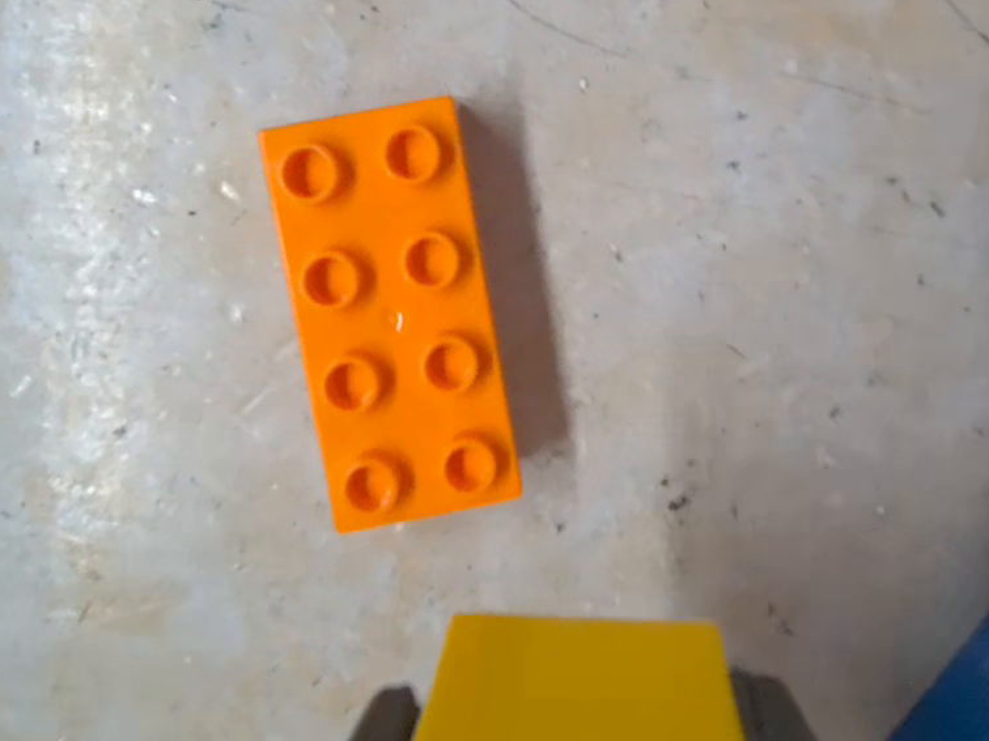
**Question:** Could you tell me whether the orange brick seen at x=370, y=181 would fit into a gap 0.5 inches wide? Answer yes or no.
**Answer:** No.

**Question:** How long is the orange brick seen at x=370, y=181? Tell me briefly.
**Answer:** close to 2.5 inches

